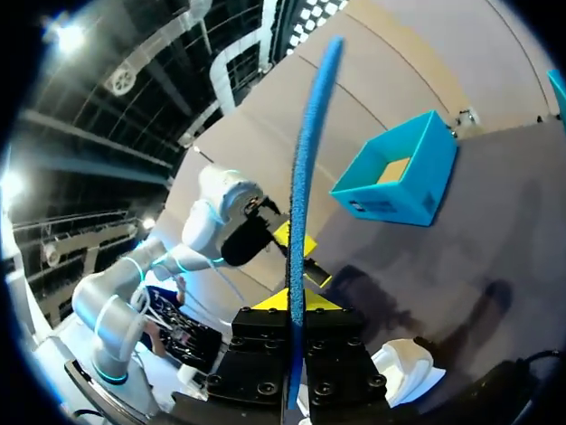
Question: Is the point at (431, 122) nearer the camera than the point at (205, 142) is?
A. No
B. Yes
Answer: B

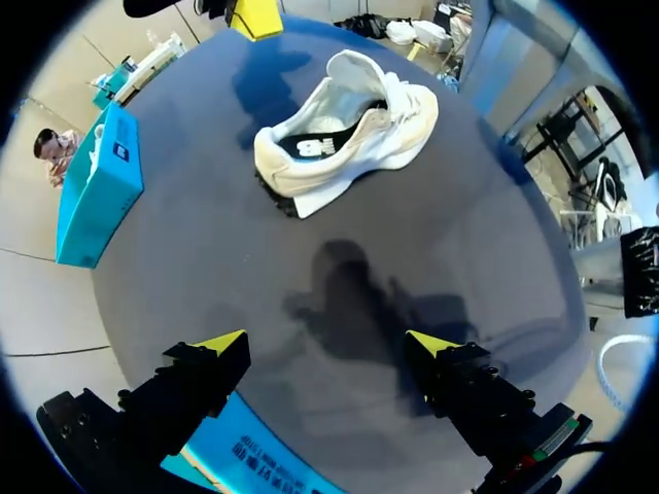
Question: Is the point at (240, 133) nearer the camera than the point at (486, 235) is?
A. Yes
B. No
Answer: B

